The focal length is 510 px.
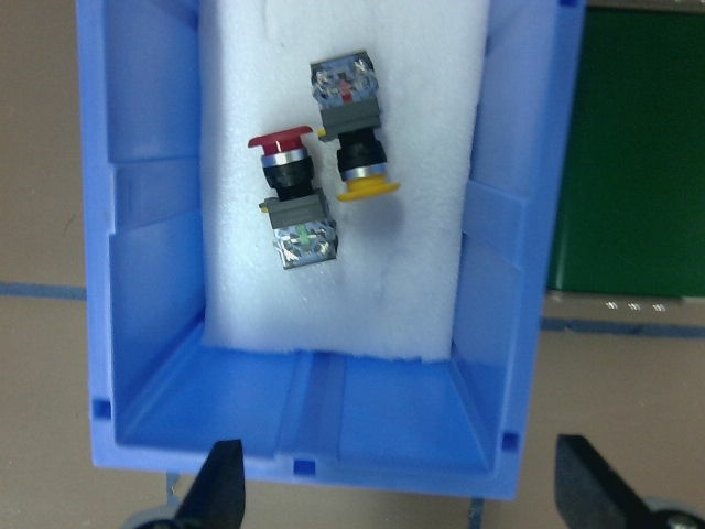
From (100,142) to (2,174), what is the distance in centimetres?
18.3

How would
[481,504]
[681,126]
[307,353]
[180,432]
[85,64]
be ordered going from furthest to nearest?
[481,504]
[307,353]
[681,126]
[180,432]
[85,64]

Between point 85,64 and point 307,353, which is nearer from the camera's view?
point 85,64

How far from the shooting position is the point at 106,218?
0.221 metres

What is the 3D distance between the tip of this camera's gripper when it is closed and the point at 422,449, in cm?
10.6

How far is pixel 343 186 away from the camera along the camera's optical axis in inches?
12.31

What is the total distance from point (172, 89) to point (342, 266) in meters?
0.140

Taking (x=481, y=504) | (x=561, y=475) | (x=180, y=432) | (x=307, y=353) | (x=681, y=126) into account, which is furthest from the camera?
(x=481, y=504)

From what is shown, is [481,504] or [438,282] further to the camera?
[481,504]

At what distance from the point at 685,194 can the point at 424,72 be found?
6.32 inches

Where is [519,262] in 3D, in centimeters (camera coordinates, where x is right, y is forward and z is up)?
(7.1, 22.0, 0.2)

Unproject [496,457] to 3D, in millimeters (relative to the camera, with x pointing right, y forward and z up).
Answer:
(65, 236, -88)

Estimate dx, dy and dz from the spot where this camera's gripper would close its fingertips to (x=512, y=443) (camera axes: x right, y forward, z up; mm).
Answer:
(60, 73, -24)

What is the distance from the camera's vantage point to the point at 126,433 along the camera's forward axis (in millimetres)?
243

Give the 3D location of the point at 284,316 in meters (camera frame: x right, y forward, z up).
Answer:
(-0.046, 0.331, -0.033)

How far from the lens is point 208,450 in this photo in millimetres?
239

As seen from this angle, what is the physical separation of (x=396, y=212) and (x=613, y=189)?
0.400 ft

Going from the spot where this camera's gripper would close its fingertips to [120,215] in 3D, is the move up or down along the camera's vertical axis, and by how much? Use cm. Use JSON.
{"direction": "up", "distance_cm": 8.0}

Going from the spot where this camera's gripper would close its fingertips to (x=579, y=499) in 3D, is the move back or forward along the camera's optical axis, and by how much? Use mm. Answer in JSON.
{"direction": "back", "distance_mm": 32}

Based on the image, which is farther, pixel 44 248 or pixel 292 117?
pixel 44 248

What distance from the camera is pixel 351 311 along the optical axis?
33.1 cm

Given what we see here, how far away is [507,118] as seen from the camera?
0.828ft

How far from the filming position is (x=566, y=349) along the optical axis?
0.376 m

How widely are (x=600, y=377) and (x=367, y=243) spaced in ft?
0.687

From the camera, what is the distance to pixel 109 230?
8.75 inches

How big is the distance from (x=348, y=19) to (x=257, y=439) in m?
0.234

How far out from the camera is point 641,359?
1.239ft
